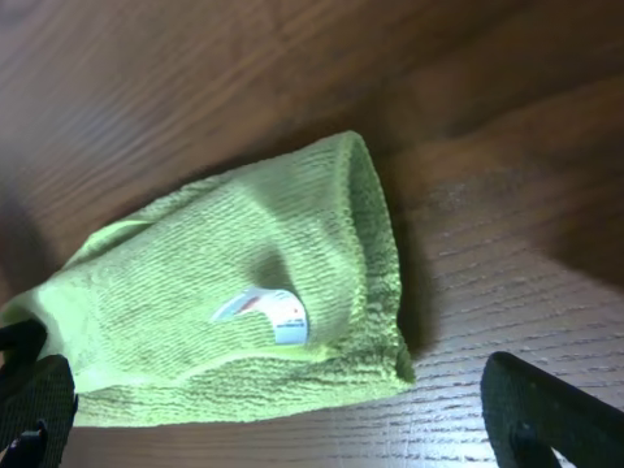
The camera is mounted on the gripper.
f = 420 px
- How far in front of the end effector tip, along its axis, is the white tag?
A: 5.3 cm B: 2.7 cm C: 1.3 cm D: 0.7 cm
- A
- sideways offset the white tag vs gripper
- Left by 0.1 cm
